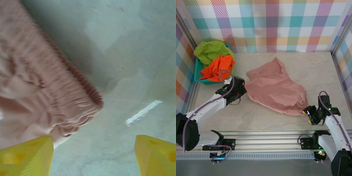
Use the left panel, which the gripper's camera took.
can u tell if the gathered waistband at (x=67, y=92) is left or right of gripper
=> left
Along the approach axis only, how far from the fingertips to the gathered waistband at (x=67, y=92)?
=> 2 centimeters
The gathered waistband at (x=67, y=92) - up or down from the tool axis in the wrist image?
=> up
